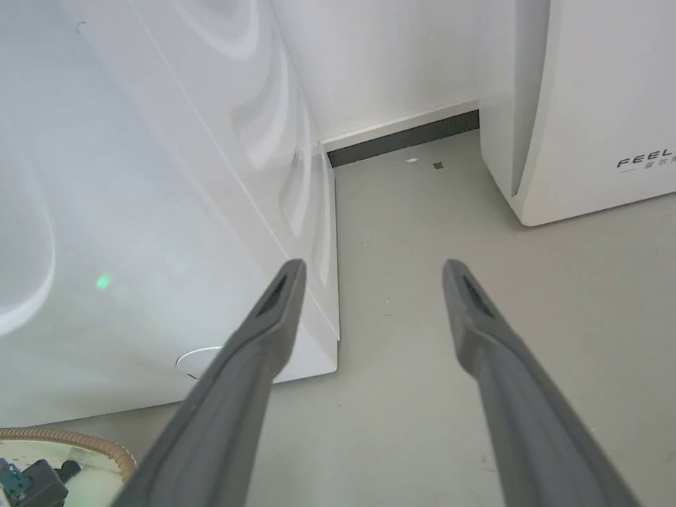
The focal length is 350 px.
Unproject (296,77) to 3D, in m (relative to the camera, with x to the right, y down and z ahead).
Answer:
(-0.076, -0.330, 0.647)

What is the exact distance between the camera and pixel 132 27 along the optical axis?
200 millimetres

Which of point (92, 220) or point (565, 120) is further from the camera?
point (565, 120)

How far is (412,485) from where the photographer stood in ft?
1.154

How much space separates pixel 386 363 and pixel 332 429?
104mm

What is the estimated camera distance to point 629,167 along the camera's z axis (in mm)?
415

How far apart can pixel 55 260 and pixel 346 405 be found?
0.333 meters

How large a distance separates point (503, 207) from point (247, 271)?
1.504 ft

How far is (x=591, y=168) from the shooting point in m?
0.418

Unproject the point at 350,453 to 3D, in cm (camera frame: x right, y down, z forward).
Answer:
(1.4, 23.0, 39.5)

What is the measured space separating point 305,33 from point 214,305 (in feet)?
1.734

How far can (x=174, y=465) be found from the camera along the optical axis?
0.186 feet

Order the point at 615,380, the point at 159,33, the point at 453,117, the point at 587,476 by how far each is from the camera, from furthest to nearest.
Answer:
1. the point at 453,117
2. the point at 615,380
3. the point at 159,33
4. the point at 587,476

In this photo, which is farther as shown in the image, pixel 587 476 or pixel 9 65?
pixel 9 65

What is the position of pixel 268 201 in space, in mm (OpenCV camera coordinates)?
(-67, -51, 343)

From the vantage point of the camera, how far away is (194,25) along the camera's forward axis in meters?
0.280

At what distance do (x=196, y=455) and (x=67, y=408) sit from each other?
1.883 feet

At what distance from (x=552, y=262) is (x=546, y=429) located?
0.489 meters

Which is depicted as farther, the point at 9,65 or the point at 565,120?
the point at 565,120

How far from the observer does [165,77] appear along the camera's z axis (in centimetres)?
22.1

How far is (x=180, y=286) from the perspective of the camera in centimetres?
30.2

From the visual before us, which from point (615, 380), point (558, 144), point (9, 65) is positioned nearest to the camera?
point (9, 65)

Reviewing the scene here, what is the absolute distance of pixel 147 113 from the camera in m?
0.199
